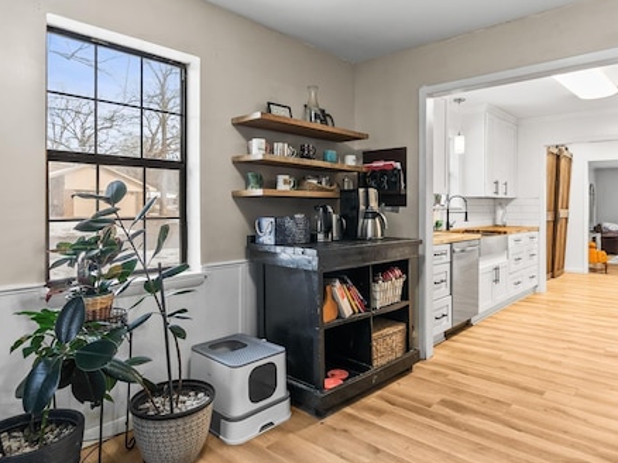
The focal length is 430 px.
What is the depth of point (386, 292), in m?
3.112
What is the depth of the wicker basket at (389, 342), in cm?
312.7
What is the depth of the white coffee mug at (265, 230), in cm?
296.1
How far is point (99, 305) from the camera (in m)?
1.913
